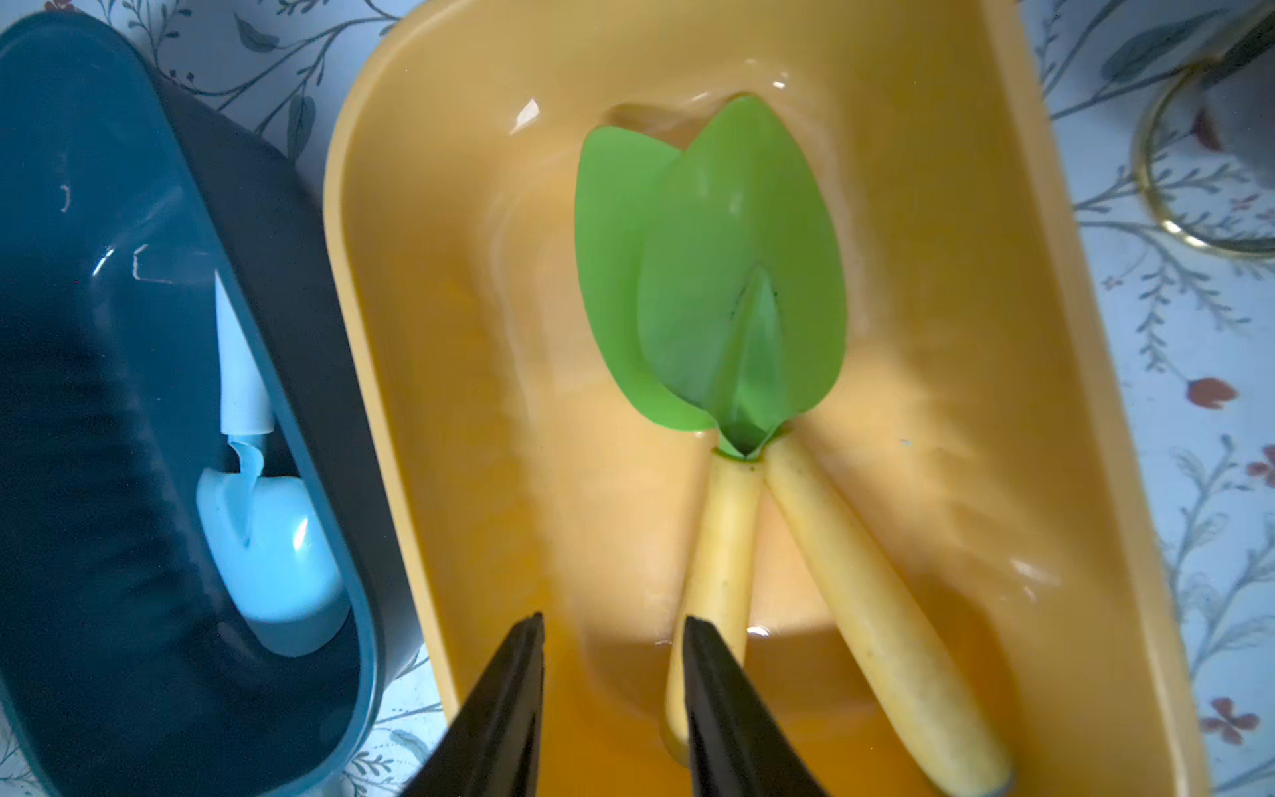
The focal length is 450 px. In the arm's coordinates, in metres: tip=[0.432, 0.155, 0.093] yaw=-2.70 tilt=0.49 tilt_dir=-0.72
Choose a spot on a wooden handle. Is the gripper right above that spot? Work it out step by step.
Wooden handle: at (945, 732)
Spot straight below the gripper: (662, 531)
Error right in the picture ≈ 0.080 m
Error up in the picture ≈ -0.034 m
Picture right, in the arm's axes = (cos(yaw), sin(yaw)) = (cos(-2.70), sin(-2.70)) = (-0.904, -0.427)
Picture up, in the arm's axes = (-sin(yaw), cos(yaw)) = (0.427, -0.904)
Move = error right × picture right + error up × picture up = 0.080 × (-0.904, -0.427) + (-0.034) × (0.427, -0.904) = (-0.087, -0.003) m
Target = tip + move = (0.432, 0.155) + (-0.087, -0.003) = (0.345, 0.152) m
Length of the move = √((-0.087)² + (-0.003)²) = 0.087 m
Lined up (within 0.02 m)? 0.087 ≥ 0.02, so no
